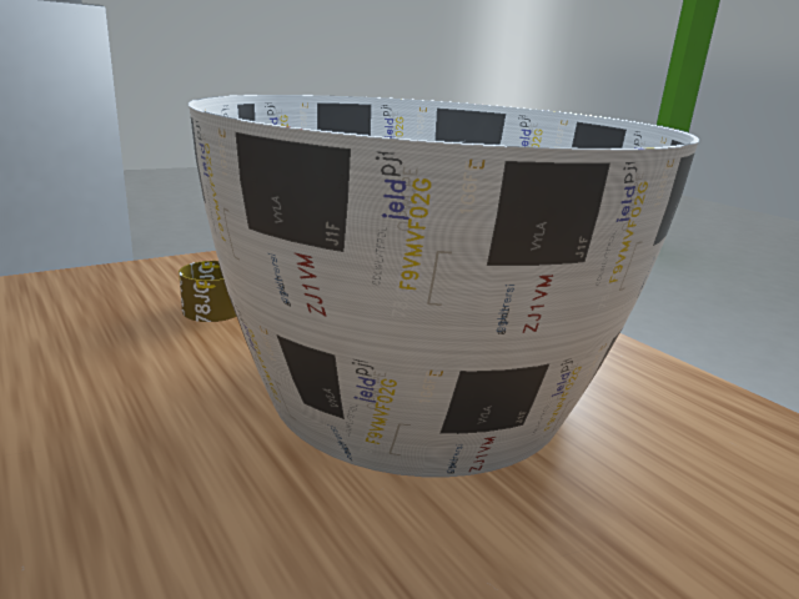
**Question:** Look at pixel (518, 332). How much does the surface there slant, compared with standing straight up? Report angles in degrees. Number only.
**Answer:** 13

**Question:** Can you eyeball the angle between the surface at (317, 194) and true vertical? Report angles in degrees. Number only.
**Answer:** 4

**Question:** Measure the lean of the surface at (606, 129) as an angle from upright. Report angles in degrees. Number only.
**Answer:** 3

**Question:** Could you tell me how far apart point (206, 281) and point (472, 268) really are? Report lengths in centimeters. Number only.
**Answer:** 25.2

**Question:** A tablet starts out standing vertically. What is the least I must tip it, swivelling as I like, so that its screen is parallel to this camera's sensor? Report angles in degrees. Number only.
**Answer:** 22

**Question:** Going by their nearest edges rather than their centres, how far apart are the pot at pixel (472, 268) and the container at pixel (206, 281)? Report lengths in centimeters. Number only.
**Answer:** 5.4

